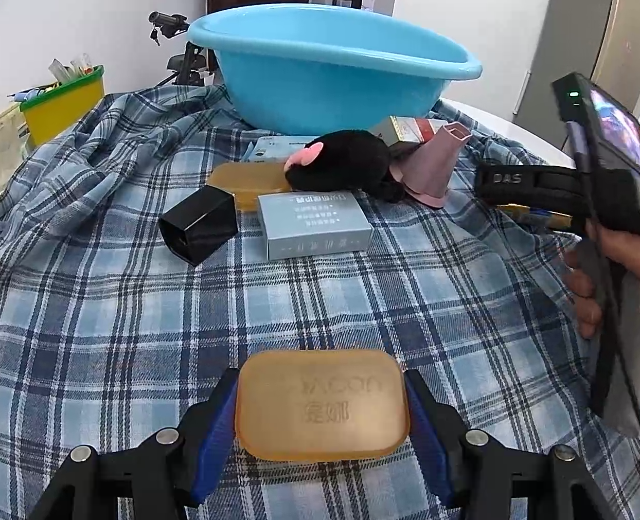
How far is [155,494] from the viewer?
47mm

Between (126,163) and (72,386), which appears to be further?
(126,163)

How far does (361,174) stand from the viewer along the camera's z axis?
0.19 metres

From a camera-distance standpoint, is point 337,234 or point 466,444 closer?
point 466,444

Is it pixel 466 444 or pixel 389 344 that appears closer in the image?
pixel 466 444

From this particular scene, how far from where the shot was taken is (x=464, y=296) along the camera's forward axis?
18.0cm

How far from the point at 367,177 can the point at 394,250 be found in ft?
0.17

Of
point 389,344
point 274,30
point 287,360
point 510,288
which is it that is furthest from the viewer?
point 274,30

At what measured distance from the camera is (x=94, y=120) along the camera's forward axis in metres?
0.30

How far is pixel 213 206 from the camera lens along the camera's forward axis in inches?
6.76

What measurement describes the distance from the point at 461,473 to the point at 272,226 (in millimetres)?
152

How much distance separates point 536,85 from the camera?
132.6 centimetres

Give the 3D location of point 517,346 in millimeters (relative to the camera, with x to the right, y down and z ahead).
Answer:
(117, 48, 155)

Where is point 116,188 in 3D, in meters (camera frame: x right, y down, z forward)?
(-0.139, -0.053, 0.181)

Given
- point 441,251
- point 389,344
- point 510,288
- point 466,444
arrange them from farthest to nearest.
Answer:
point 441,251 → point 510,288 → point 389,344 → point 466,444

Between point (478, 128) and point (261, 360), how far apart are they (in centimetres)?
44.4

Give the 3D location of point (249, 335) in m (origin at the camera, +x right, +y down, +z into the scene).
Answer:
(-0.035, 0.037, 0.150)

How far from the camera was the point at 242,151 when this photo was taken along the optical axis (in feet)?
0.86

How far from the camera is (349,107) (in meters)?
0.23

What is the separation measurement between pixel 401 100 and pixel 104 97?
0.38 meters

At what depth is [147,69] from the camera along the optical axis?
136.4cm

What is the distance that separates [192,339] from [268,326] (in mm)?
39

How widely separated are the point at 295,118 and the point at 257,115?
4.4cm
